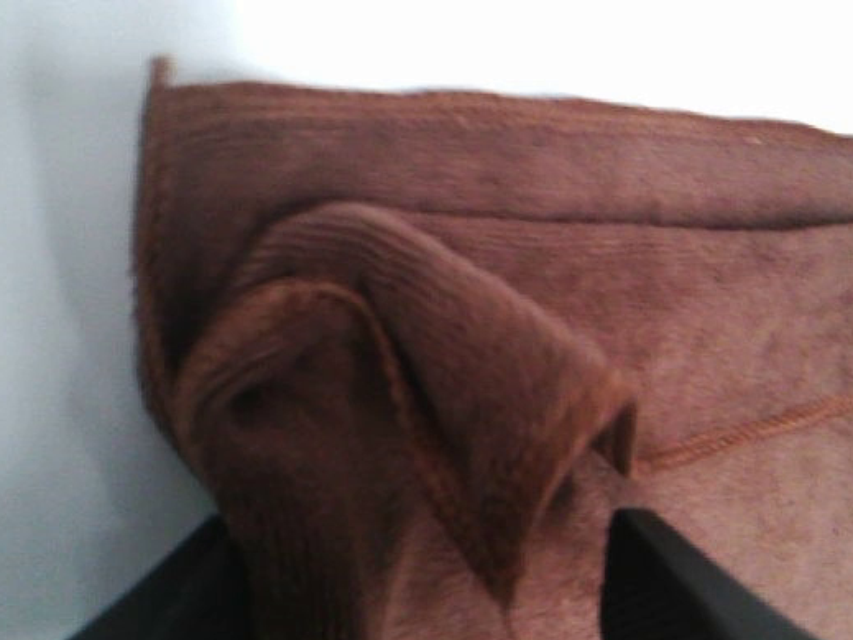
<question>Q: in the end effector's frame, how should the end effector translate to align with the towel at x=444, y=397?
1) right by 3 mm, down by 26 mm 2) right by 3 mm, up by 26 mm</question>
<answer>2)</answer>
